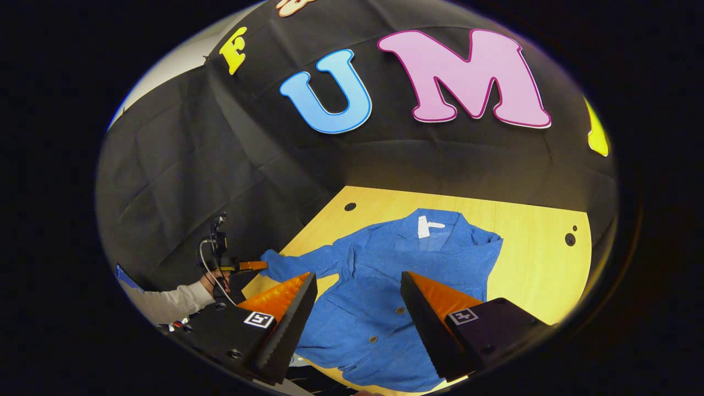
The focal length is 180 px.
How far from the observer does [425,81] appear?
0.965ft

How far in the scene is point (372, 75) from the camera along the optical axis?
1.141ft

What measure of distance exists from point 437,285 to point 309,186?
39.71 inches

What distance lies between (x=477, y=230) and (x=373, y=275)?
331 mm

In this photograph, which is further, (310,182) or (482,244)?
(310,182)

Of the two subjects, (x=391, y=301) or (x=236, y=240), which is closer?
(x=391, y=301)

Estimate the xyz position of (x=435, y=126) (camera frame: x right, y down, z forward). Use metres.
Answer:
(0.219, -0.230, 0.394)

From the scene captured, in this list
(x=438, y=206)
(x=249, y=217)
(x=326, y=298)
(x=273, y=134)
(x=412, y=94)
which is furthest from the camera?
(x=249, y=217)

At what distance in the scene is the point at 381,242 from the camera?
55.0 centimetres

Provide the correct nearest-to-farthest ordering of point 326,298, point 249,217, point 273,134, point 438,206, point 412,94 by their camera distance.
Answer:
point 412,94, point 326,298, point 438,206, point 273,134, point 249,217

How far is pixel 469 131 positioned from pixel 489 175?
0.174 m

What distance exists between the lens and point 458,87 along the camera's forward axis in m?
0.259

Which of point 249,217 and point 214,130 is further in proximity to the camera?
point 249,217

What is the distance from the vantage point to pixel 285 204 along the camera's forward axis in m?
1.011

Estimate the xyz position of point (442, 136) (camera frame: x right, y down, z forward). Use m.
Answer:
(0.245, -0.204, 0.409)

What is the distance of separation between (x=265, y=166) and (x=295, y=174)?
0.600ft

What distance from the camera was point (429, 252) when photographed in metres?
0.438

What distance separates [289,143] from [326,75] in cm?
48.6

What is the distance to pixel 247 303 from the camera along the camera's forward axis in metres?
0.079

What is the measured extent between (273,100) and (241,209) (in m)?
0.700

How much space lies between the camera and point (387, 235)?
1.851ft

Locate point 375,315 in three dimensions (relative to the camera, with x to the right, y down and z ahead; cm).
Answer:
(5.6, 31.2, 34.3)

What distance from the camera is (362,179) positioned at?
2.590ft
